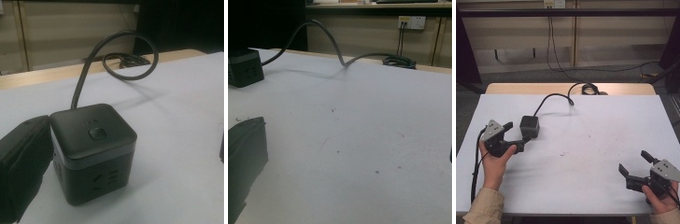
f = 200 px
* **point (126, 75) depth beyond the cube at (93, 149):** 25cm.
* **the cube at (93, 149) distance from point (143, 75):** 22cm.
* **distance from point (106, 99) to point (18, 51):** 119cm.
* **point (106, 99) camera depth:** 31cm.
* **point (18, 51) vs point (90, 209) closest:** Point (90, 209).
